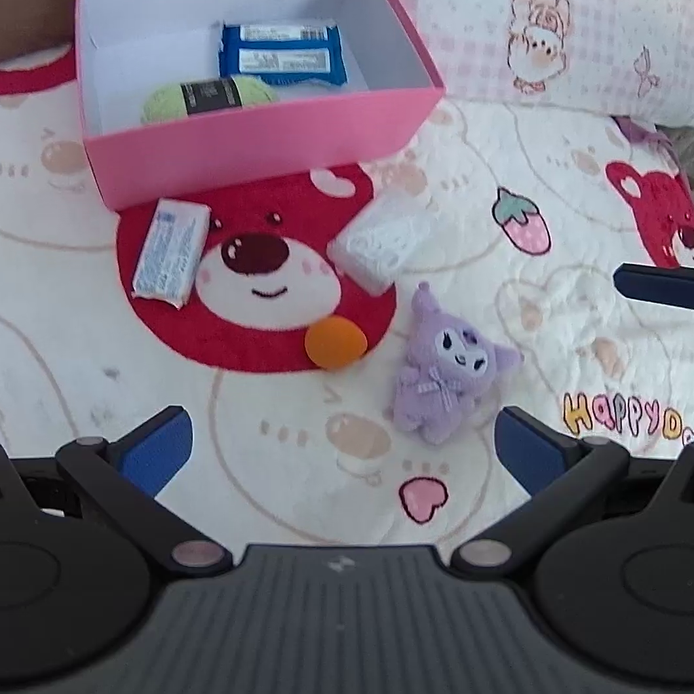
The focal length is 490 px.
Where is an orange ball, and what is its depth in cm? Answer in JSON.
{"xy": [335, 341], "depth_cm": 35.6}
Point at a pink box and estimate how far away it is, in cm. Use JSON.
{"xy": [149, 18], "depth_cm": 40.3}
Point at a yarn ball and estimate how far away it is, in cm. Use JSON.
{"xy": [168, 104], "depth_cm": 33.7}
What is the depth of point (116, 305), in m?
0.34
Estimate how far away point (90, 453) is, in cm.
8.6
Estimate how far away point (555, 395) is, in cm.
40.6
